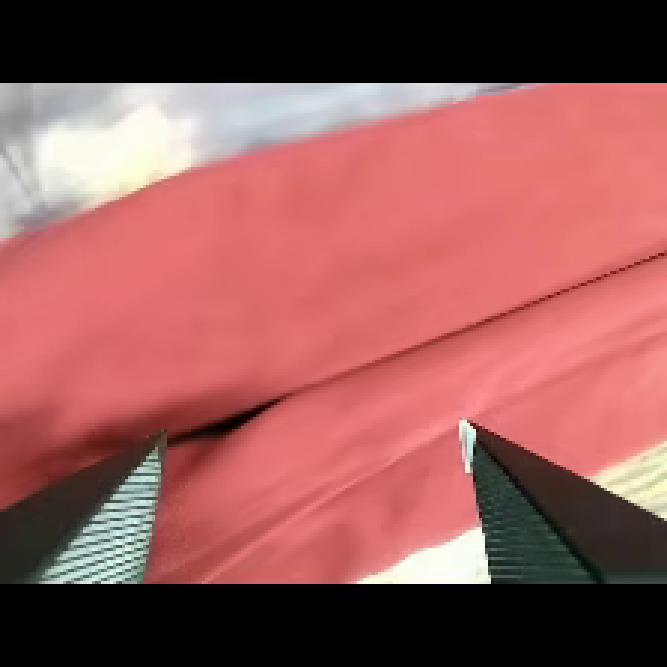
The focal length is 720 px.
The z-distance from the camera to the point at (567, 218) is twenty-nine centimetres.
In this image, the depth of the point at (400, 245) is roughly twenty-six centimetres.
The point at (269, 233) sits twenty-four centimetres from the camera.
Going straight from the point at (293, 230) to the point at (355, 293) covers three centimetres.
